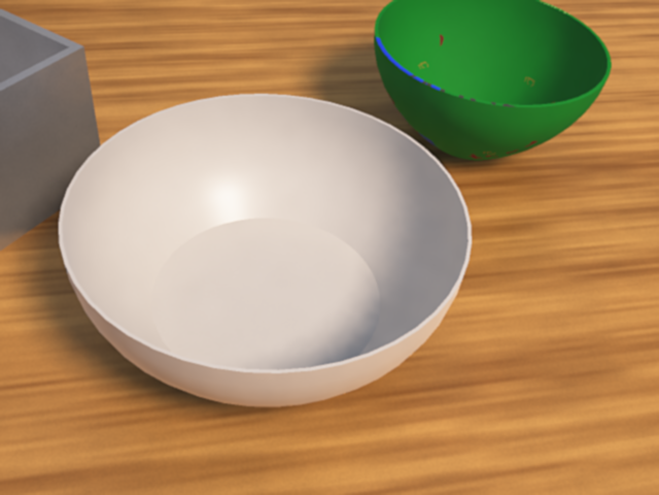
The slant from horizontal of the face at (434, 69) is 48 degrees.
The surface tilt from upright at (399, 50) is 29 degrees.
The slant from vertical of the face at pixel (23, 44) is 0 degrees.
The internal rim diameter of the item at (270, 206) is 0.13 m.
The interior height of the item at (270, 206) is 0.04 m.
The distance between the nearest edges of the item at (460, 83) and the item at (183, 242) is 0.03 m.
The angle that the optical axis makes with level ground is 44 degrees.
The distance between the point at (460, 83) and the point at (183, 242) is 0.18 m.
